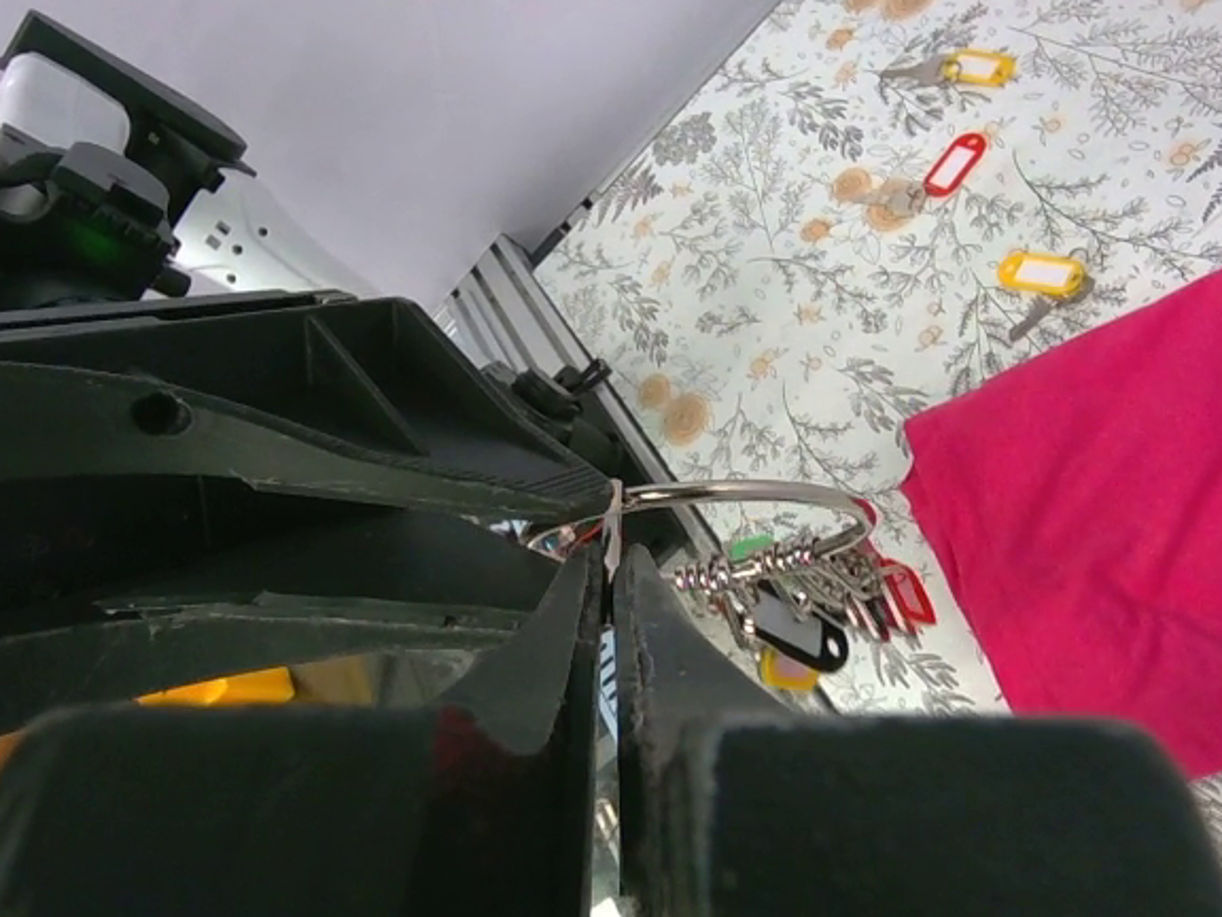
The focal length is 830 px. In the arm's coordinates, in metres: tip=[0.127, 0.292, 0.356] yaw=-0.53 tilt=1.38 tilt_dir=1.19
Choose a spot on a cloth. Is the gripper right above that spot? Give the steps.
Cloth: at (1097, 495)
Spot straight below the gripper: (1048, 748)
Offset right in the picture ≈ 0.050 m
Offset up in the picture ≈ 0.112 m
Picture right, in the arm's axes = (cos(yaw), sin(yaw)) = (cos(-0.53), sin(-0.53)) = (0.863, -0.506)
Picture up, in the arm's axes = (-sin(yaw), cos(yaw)) = (0.506, 0.863)
Move = offset right × picture right + offset up × picture up = 0.050 × (0.863, -0.506) + 0.112 × (0.506, 0.863) = (0.100, 0.071) m
Target = tip + move = (0.127, 0.292) + (0.100, 0.071) = (0.227, 0.363) m
Distance to move = √(0.100² + 0.071²) = 0.123 m
Lined up (within 0.02 m)? 0.123 ≥ 0.02, so no
